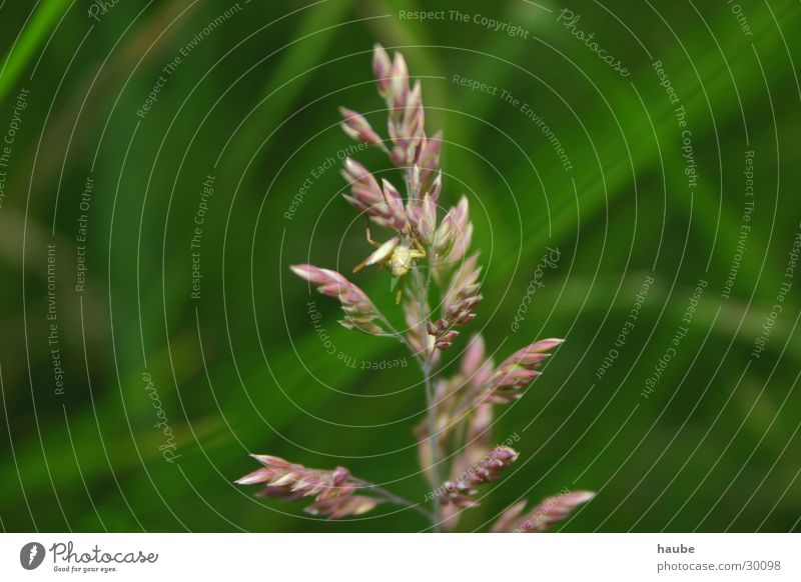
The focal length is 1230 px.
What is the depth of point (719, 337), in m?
0.158
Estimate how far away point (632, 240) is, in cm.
15.8
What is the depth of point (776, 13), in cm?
14.9
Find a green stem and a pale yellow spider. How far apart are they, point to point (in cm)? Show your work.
Green stem: pixel (431, 399), depth ≈ 12.3 cm
Pale yellow spider: pixel (393, 257), depth ≈ 12.0 cm
Gap across the image ≈ 1.5 cm
Depth gap = 12.3 − 12.0 = 0.3 cm
Straight-line distance = √(gap across the image² + depth gap²) = √(1.5² + 0.3²) = 1.5 cm
